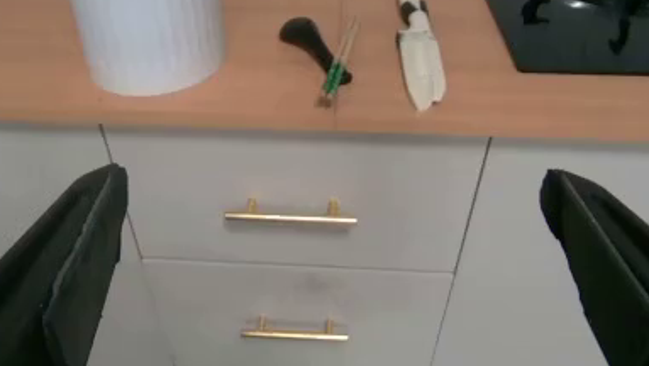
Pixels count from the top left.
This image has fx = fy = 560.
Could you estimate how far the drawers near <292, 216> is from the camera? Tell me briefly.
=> The camera is separated from the drawers near <292, 216> by 60.8 centimetres.
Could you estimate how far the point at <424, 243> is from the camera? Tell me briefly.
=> The camera is separated from the point at <424, 243> by 64.6 centimetres.
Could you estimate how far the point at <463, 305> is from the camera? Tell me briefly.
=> The camera is separated from the point at <463, 305> by 72.4 centimetres.
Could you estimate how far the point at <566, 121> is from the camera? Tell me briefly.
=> The camera is separated from the point at <566, 121> by 52.9 centimetres.
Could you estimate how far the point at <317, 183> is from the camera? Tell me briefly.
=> The camera is separated from the point at <317, 183> by 58.9 centimetres.
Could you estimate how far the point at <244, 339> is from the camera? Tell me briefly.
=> The camera is separated from the point at <244, 339> by 80.2 centimetres.
